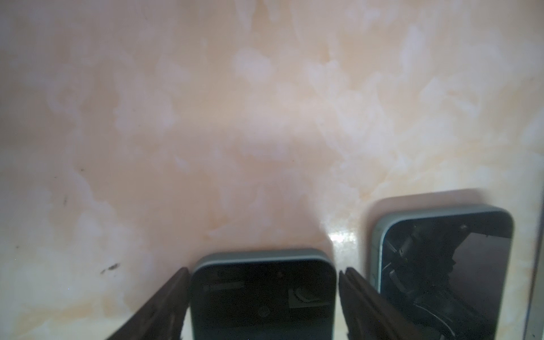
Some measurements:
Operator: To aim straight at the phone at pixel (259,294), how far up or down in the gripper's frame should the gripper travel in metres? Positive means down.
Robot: 0.003
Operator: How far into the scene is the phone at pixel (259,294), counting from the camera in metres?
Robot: 0.091
